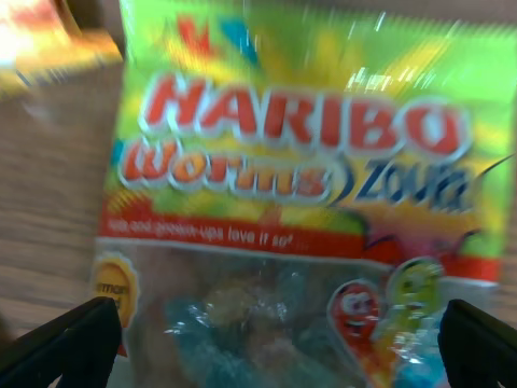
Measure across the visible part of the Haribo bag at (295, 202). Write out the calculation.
Physical size ≈ 13.3 cm
Opposite edges: (105, 185), (505, 222)
Apparent size = √((505 − 105)² + (222 − 185)²) = 402 px
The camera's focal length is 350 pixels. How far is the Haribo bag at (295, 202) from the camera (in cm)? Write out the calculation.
Distance from the camera = focal length × physical size ÷ apparent size = 350 × 13.3 ÷ 402 = 11.6 cm
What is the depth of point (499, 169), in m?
0.12
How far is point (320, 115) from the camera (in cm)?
11.6
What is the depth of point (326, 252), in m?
0.10
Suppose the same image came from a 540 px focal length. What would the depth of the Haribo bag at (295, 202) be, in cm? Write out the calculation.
Distance from the camera = focal length × physical size ÷ apparent size = 540 × 13.3 ÷ 402 = 17.9 cm
